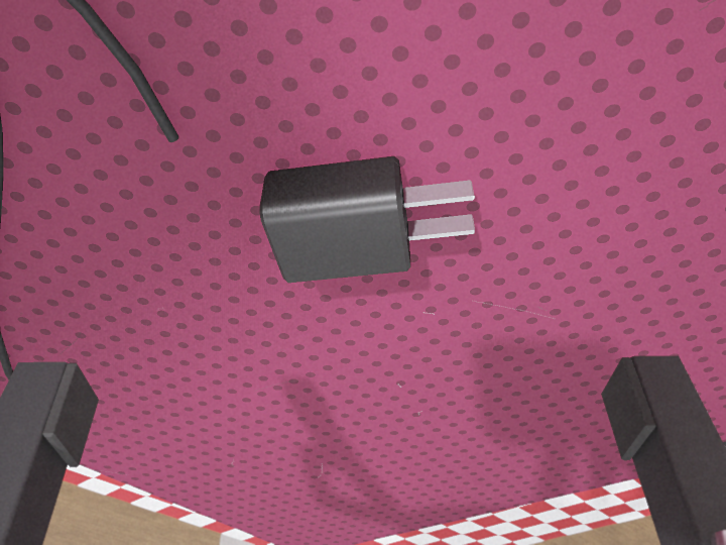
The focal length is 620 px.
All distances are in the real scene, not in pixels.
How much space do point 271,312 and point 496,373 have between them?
0.10 metres

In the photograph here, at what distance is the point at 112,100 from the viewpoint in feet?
0.51

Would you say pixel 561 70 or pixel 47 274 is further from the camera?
pixel 47 274

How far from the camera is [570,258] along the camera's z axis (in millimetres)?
200

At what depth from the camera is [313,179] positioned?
6.45 inches

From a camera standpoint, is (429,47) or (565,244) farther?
(565,244)

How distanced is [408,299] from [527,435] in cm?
11.9

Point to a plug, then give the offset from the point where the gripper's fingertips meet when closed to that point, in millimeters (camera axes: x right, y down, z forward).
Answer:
(352, 218), offset (0, -35, 34)

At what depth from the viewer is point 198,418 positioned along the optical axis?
0.28m

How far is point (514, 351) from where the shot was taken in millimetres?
239

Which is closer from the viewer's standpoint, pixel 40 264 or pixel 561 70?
pixel 561 70

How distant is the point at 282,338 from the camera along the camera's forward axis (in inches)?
9.19

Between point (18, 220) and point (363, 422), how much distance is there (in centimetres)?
16.4

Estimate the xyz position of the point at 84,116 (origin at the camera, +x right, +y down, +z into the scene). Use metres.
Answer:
(-0.072, -0.040, 0.160)

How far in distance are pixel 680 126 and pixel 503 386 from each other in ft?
0.43

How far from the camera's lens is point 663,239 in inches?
7.59

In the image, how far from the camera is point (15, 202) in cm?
18.2

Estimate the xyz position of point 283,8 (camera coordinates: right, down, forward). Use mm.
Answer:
(-18, -59, 138)
